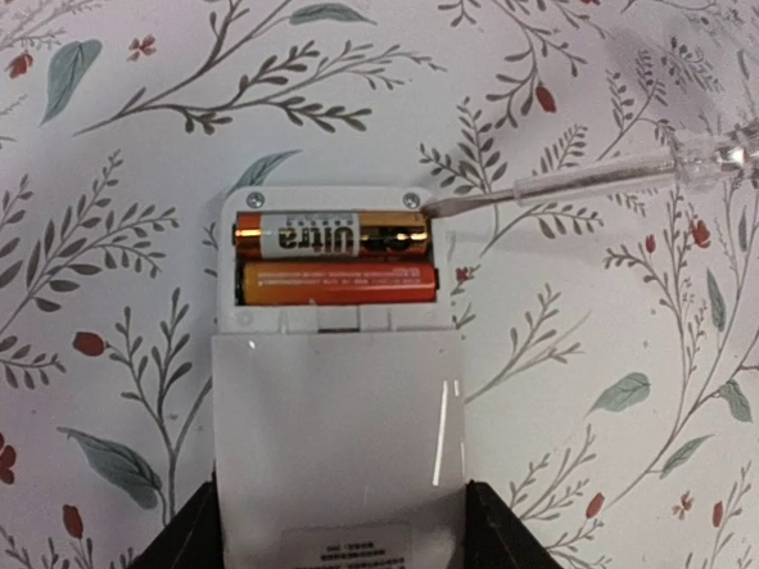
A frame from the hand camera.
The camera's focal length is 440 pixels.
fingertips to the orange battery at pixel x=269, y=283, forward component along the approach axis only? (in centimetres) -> About 2.1 cm
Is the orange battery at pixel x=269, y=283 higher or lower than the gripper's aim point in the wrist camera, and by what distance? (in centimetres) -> 4.8 cm up
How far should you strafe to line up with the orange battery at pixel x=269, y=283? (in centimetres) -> 1.6 cm left
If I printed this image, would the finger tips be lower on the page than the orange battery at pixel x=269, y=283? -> Yes
